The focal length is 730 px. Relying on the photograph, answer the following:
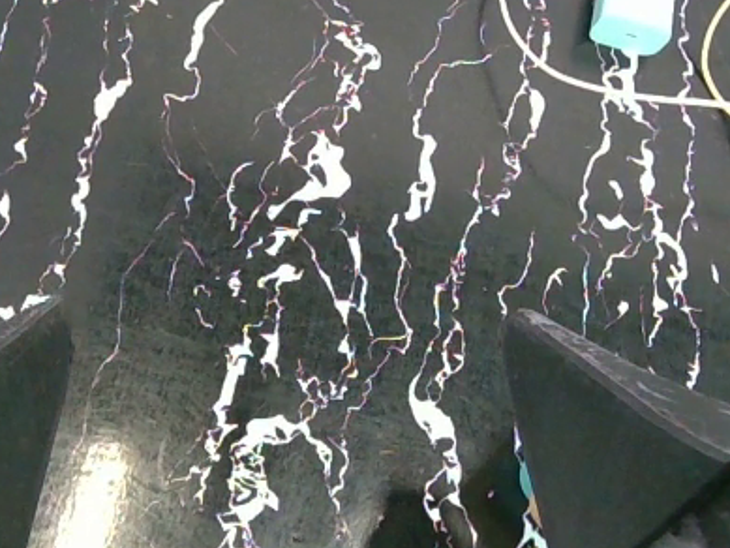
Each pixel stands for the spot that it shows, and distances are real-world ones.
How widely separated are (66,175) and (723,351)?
359 mm

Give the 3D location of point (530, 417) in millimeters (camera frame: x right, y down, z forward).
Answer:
(30, 26, 139)

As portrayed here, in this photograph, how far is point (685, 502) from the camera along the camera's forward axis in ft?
0.289

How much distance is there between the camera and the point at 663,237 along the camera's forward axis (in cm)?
41.9

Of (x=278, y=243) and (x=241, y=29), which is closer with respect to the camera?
(x=278, y=243)

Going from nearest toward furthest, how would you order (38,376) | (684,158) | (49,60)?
1. (38,376)
2. (49,60)
3. (684,158)

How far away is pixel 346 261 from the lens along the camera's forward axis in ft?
1.258

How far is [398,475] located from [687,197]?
22.9 centimetres

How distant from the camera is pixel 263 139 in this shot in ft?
1.291

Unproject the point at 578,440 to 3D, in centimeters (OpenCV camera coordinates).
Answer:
(3.3, 2.5, 11.7)

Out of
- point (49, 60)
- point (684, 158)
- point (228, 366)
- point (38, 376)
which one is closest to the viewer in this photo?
point (38, 376)

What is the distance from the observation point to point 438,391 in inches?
14.73

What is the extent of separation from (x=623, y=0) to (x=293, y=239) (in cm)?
24.0

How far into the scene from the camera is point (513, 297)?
39.4 cm

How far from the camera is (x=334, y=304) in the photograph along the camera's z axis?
14.83 inches

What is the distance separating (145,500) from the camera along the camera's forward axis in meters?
0.336

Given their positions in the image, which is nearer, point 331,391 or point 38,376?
point 38,376

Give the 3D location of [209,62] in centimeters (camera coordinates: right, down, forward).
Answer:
(-8.8, -11.9, 40.1)

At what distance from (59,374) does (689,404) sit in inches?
4.18

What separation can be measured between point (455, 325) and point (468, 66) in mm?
155

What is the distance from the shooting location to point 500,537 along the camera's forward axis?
0.361 meters

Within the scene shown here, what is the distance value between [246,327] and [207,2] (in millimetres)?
192

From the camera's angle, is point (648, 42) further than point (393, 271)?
Yes
